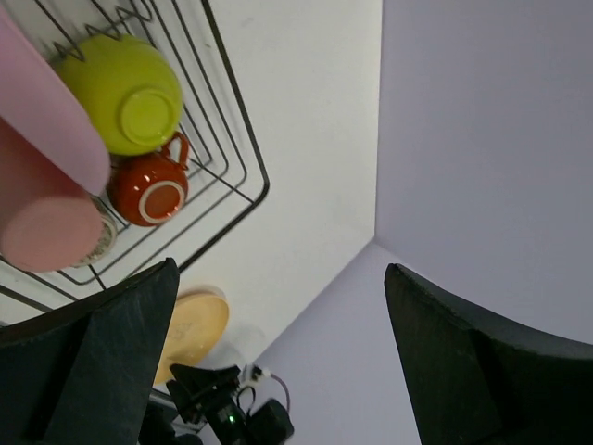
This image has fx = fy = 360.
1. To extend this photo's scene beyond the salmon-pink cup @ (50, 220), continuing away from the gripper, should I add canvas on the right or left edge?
left
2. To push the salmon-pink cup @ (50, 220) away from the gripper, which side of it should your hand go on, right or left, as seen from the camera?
right
